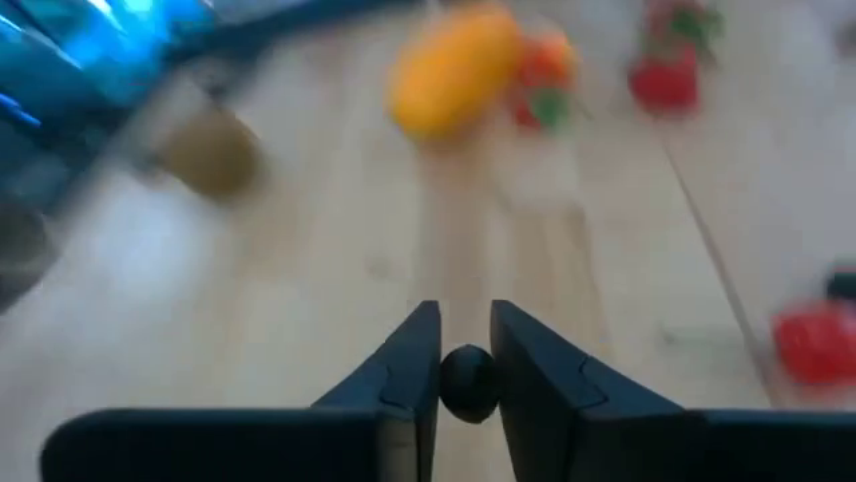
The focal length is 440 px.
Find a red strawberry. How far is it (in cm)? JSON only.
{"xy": [664, 78], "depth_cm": 21.3}
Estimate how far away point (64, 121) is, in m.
0.433
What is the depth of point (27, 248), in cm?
33.9
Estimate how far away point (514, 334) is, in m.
0.085
